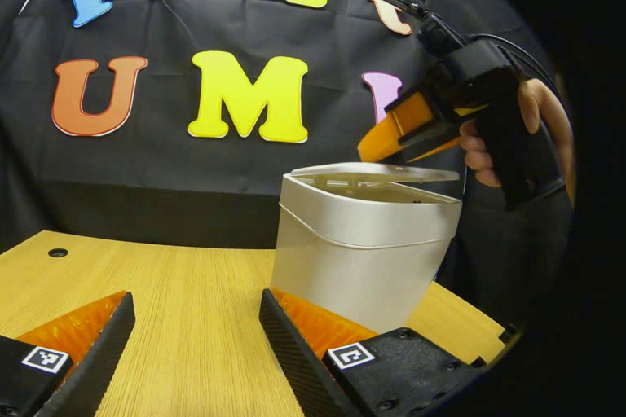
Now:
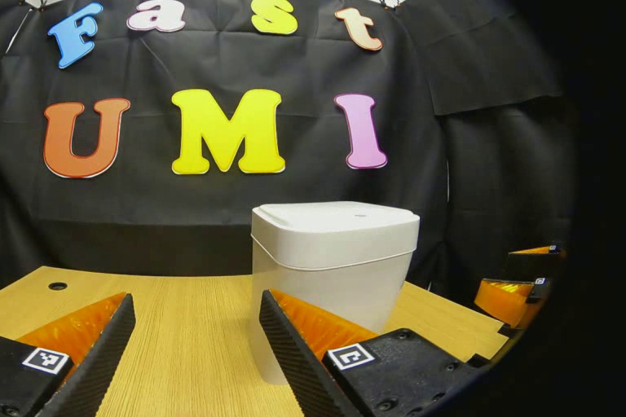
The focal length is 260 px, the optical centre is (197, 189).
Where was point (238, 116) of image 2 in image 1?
[262, 81]
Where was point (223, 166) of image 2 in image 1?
[243, 131]
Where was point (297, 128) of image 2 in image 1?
[322, 100]
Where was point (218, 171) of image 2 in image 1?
[237, 136]
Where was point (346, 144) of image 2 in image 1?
[371, 121]
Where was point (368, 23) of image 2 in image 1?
[398, 8]
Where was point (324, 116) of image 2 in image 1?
[351, 91]
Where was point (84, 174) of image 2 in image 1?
[93, 132]
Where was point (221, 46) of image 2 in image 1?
[247, 12]
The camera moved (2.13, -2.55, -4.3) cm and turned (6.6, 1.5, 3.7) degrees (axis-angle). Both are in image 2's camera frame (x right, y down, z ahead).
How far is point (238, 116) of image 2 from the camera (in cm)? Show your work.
Same point in image 1: (262, 81)
Lens distortion: too large to triangulate
Depth by eye: about 72.4 cm
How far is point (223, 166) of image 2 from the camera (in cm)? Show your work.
Same point in image 1: (243, 131)
Lens distortion: too large to triangulate
Depth by eye: about 71.3 cm
